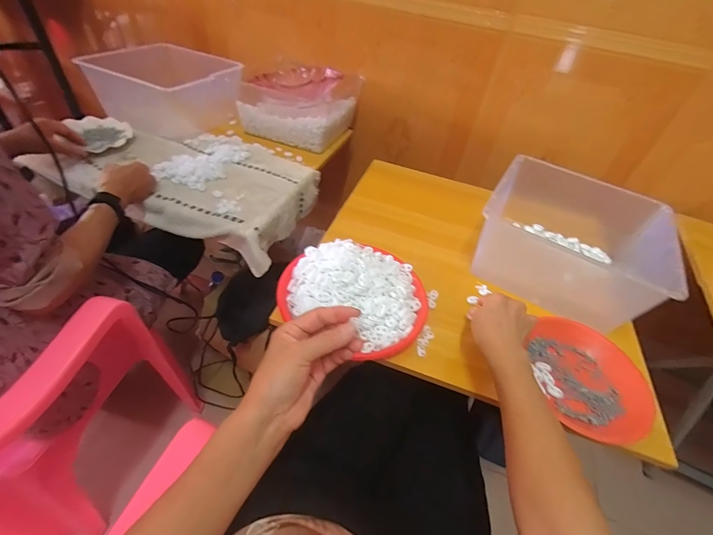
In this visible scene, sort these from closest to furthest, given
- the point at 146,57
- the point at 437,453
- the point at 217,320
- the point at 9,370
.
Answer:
the point at 9,370 < the point at 437,453 < the point at 217,320 < the point at 146,57

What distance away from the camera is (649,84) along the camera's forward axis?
2.550ft

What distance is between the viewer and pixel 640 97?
797 millimetres

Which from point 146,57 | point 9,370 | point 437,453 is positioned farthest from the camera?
point 146,57

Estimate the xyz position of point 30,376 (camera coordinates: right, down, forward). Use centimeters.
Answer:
(-42.0, 14.1, 43.7)

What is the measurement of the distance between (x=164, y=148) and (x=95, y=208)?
32.9 centimetres

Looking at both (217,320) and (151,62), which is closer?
(217,320)

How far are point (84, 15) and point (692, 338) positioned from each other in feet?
6.781

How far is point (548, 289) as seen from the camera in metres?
0.660

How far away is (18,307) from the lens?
0.430 meters

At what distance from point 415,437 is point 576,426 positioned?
246 mm

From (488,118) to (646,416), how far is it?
793 millimetres

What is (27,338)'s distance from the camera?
470mm

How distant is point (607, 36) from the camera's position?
756 millimetres

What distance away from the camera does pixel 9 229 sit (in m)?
0.382

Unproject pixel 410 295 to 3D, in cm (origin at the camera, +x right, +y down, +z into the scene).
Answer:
(8.9, 4.7, 56.3)

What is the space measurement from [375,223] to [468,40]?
0.538m

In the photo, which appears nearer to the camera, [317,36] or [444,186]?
[444,186]

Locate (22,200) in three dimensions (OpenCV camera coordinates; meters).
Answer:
(-0.384, -0.077, 0.390)

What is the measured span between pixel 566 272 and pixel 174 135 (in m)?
0.959

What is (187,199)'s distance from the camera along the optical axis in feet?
2.318

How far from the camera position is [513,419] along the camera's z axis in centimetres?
35.9

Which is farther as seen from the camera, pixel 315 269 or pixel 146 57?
pixel 146 57
